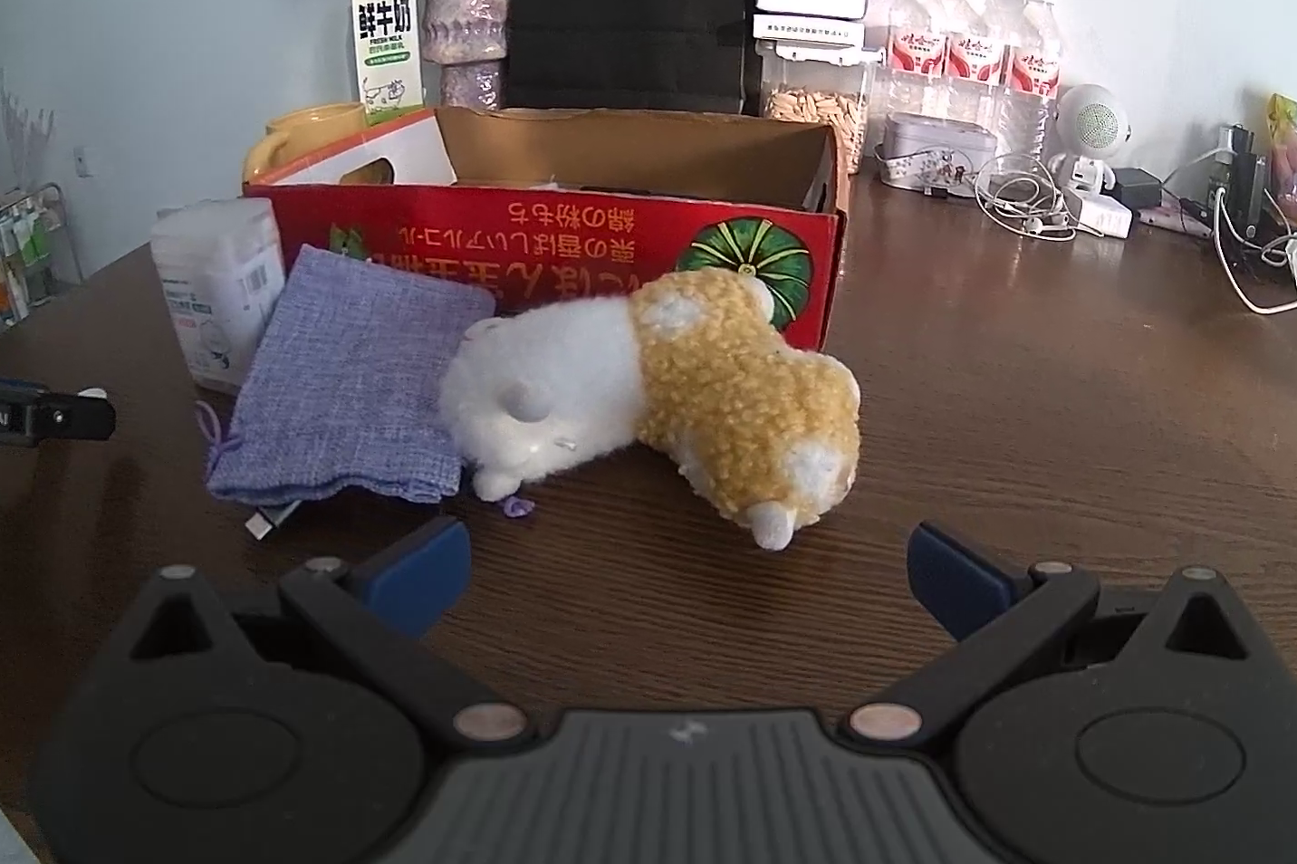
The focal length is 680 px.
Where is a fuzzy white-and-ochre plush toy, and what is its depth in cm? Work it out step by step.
Position in the image: (686, 368)
Endpoints: (453, 358), (858, 429)
Apparent size = √((858 − 453)² + (429 − 358)²) = 411 px
Actual size ≈ 12.7 cm
Distance from the camera = focal length × actual size ÷ apparent size = 680 × 12.7 ÷ 411 = 21.0 cm
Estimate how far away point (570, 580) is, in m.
0.19
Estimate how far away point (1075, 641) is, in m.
0.07
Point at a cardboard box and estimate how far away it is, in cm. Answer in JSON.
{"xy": [541, 204], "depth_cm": 28.6}
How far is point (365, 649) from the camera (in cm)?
6.5
